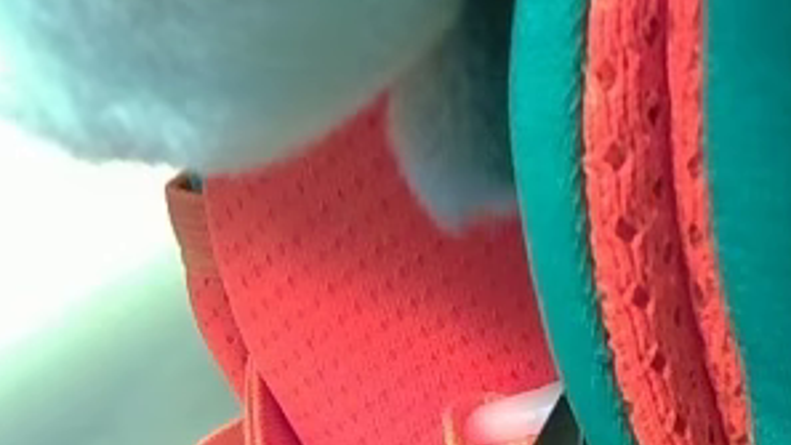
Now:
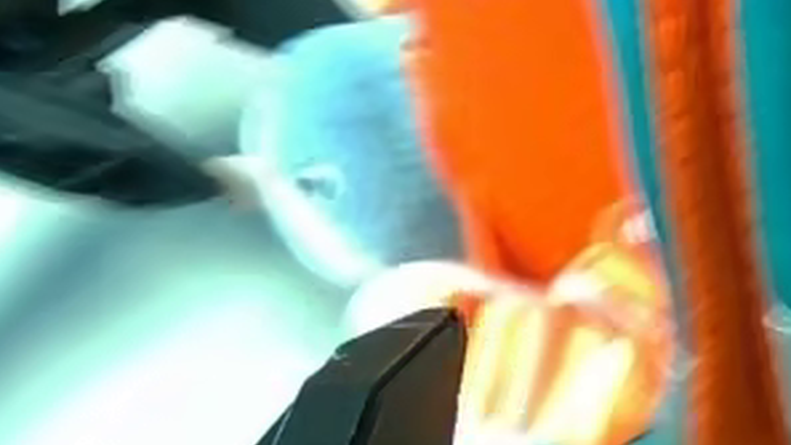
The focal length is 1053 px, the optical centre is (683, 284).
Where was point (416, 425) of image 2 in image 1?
on the gripper
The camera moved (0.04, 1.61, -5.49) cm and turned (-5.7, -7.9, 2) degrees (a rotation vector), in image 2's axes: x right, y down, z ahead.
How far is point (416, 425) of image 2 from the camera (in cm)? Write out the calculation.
Same point in image 1: it moves with the camera, so can't triangulate
Depth by eye ~ 10.8 cm
